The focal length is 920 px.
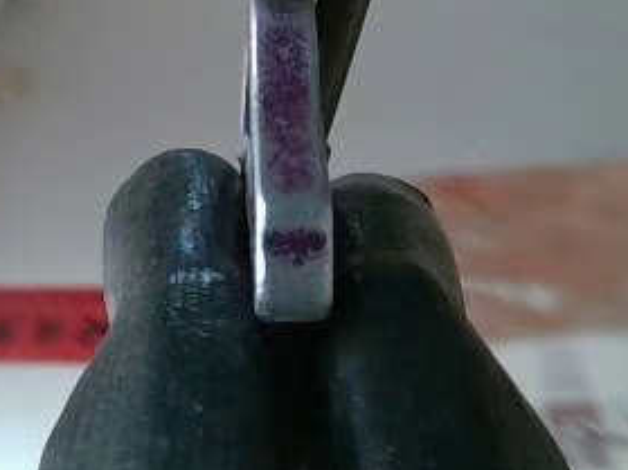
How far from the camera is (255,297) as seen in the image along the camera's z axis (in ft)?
0.239

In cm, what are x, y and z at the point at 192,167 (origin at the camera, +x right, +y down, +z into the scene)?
(-1.2, -0.6, 8.7)

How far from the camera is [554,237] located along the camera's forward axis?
1.636 ft

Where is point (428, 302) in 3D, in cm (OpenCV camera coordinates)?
(0.9, 0.5, 7.4)

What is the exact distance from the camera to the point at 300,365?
0.243 ft

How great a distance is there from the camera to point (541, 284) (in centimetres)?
48.0

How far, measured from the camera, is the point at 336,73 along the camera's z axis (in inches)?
3.53

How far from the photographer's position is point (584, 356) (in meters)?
0.448

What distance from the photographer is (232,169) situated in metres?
0.089

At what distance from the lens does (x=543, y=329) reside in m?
0.461

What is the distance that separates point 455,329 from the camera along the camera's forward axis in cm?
7.2
